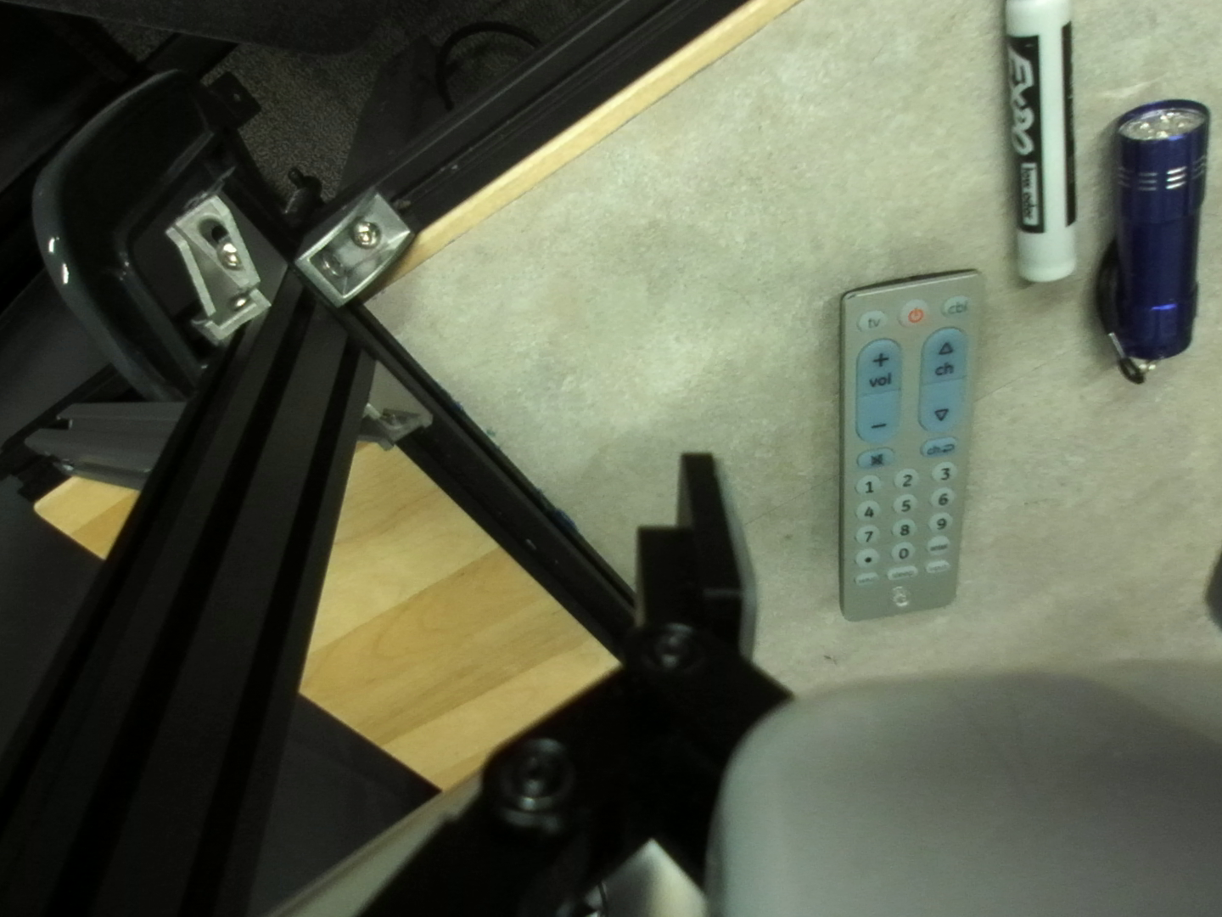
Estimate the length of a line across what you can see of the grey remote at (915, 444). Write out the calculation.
Actual size ≈ 4.8 cm
Endpoints: (840, 444), (968, 445)
Size in the image = √((968 − 840)² + (445 − 444)²) = 128 px
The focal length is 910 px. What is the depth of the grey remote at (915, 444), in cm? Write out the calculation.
Depth = focal length × actual size / size in the image = 910 × 4.8 / 128 = 34.1 cm
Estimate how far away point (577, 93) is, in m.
0.28
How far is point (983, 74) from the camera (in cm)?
28.0
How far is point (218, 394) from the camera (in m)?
0.23
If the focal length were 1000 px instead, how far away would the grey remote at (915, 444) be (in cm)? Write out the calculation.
Depth = focal length × actual size / size in the image = 1000 × 4.8 / 128 = 37.5 cm
